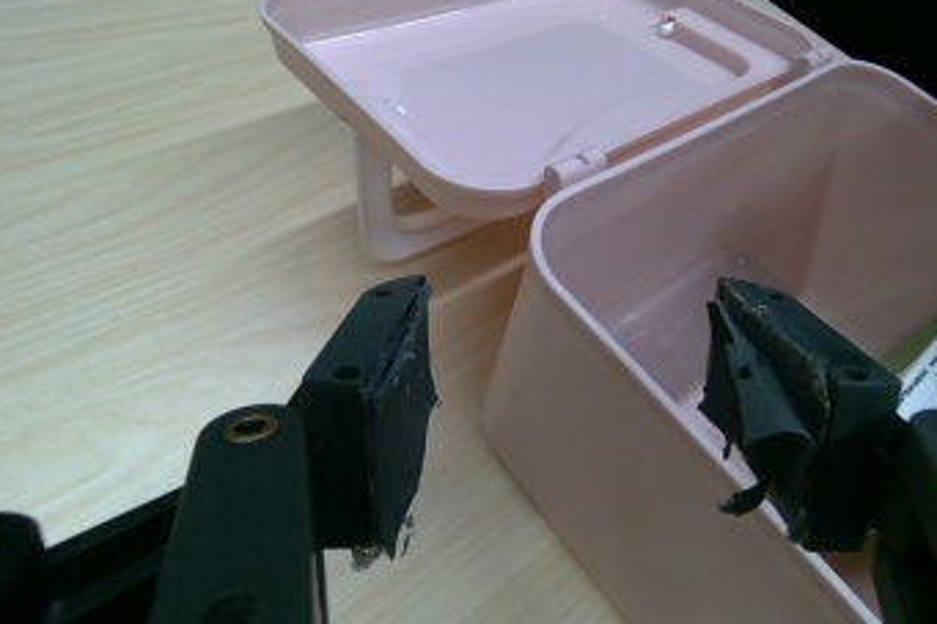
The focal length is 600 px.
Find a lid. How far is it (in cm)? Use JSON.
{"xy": [512, 72], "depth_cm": 27.2}
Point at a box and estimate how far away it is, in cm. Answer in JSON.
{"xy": [743, 158], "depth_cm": 25.7}
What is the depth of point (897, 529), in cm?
7.1
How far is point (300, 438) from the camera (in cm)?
6.8
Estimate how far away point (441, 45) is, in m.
0.278
